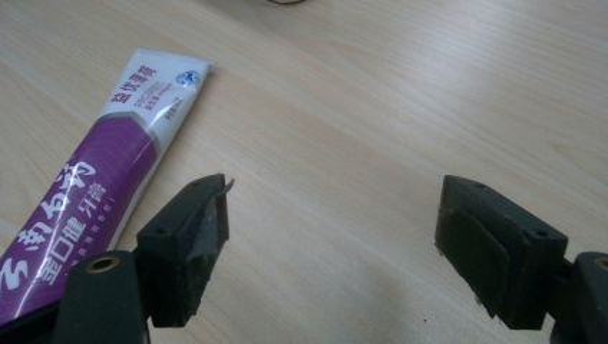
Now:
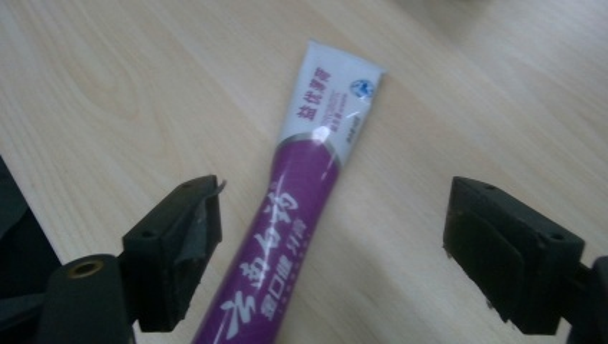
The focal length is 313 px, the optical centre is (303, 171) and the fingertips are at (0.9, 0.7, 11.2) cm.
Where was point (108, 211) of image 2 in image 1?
out of view
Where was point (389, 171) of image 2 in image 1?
[221, 143]
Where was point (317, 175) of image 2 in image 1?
[124, 145]
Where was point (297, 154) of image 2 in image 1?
[105, 128]
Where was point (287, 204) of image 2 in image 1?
[82, 171]
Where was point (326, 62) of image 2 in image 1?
[151, 61]
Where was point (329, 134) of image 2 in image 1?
[141, 111]
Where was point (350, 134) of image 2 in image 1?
[170, 112]
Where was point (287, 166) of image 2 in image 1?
[92, 139]
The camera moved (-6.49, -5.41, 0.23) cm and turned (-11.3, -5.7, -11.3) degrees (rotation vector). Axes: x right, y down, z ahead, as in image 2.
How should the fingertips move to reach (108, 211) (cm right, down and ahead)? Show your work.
In image 1: out of view, so can't triangulate
Estimated depth ≈ 15.3 cm
Right of the camera = (x − centre x) × depth ÷ focal length = (108 − 303) × 15.3 ÷ 313 = -9.5 cm
Down from the camera = (y − centre y) × depth ÷ focal length = (211 − 171) × 15.3 ÷ 313 = 2.0 cm
From the fingertips = (right, down, depth) − fingertips = (-9.5, 2.0, 15.3) − (0.9, 0.7, 11.2) = (-10.4, 1.3, 4.1) cm
If I closed now, would that point be between the fingertips? no
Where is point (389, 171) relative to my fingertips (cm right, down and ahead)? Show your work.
In image 1: (221, 143)
Lens distortion: small
Without the rotation = (221, 143) rotated by (11.3, 5.7, 11.3) degrees = (264, 67)
Shift in x = 264 − 389 = -125 px
Pixels from centre = 264 − 303 = -39 px
Depth = (focal length × move right − pixels from centre × move ahead) ÷ shift = (313 × (-6.49) − (-39) × 0.23) ÷ (-125) = (-2031.37 − (-8.97)) ÷ (-125) = -2022.4 ÷ (-125) = 16.2 cm
Right of the camera = (x − centre x) × depth ÷ focal length = (389 − 303) × 16.2 ÷ 313 = 4.5 cm
Down from the camera = (y − centre y) × depth ÷ focal length = (171 − 171) × 16.2 ÷ 313 = 0.0 cm
From the fingertips = (right, down, depth) − fingertips = (4.5, 0.0, 16.2) − (0.9, 0.7, 11.2) = (3.6, -0.7, 5.0) cm
If I closed now, would that point be between the fingertips? no
